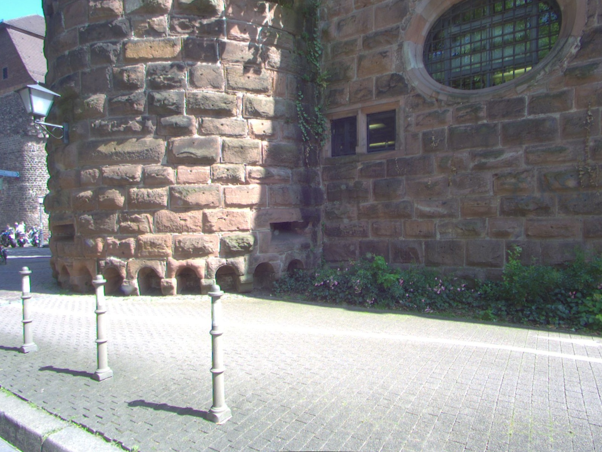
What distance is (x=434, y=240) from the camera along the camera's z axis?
6.82 meters

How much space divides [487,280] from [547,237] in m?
1.15

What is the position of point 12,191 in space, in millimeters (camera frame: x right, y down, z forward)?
(-28100, -3258, 37175)

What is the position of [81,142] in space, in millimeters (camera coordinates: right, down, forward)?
(-4198, -1530, 7274)

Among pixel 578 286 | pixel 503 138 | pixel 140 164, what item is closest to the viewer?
pixel 578 286

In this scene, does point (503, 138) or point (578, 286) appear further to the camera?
point (503, 138)

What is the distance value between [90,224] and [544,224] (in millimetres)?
7977

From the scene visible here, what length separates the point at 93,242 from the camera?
7104 millimetres

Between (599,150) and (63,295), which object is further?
(63,295)

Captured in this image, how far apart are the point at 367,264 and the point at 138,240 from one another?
168 inches

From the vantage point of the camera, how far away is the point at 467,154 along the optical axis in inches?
256

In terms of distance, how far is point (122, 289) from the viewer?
7.40 metres

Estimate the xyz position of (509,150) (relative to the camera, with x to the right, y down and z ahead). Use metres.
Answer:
(3.54, -1.23, 6.16)

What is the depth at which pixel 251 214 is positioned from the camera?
23.5 feet

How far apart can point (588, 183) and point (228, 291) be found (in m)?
6.38

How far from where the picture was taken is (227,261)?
6.99 m

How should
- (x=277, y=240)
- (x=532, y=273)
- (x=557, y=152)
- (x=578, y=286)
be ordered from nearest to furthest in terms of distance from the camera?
1. (x=578, y=286)
2. (x=532, y=273)
3. (x=557, y=152)
4. (x=277, y=240)

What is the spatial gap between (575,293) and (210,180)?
19.8 feet

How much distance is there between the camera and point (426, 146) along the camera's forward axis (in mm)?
6850

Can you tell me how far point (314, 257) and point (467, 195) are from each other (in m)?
3.25

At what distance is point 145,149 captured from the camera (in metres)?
6.78

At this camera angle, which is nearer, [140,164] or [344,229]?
[140,164]

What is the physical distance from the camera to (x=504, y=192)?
6195mm
